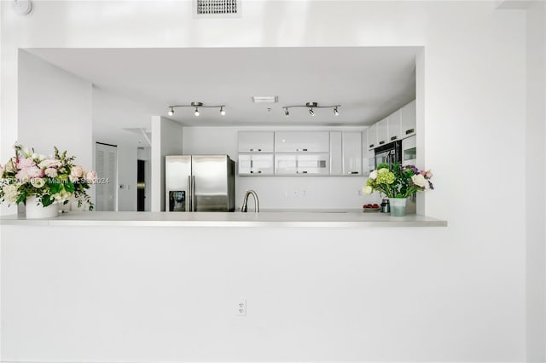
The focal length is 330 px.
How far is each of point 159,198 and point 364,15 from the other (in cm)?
358

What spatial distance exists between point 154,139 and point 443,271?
3836 millimetres

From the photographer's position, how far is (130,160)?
8992mm

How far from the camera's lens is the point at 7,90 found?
2127 millimetres

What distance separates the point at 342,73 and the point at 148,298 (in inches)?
85.5

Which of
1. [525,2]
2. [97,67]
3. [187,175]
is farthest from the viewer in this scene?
[187,175]

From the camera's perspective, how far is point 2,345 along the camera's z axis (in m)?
2.17

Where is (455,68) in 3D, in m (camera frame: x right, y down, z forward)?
(1.15, -0.71, 2.08)

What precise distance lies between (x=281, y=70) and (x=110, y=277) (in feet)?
6.21

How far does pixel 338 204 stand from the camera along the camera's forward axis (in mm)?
5348

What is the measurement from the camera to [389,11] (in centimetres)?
207

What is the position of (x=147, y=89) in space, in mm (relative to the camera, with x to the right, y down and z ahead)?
(-1197, -881, 3133)

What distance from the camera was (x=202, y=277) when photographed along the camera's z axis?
84.4 inches

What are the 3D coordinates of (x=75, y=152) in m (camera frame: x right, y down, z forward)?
(-1.61, -0.23, 2.68)

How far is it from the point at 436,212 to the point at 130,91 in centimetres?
289

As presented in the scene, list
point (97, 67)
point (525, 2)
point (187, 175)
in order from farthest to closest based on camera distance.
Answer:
point (187, 175), point (97, 67), point (525, 2)

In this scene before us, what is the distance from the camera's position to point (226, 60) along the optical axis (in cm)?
231

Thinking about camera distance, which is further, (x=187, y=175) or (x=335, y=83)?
(x=187, y=175)

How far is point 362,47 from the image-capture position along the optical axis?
2.08 m

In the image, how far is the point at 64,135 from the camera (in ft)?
8.35

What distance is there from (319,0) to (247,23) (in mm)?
470

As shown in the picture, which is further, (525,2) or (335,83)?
(335,83)
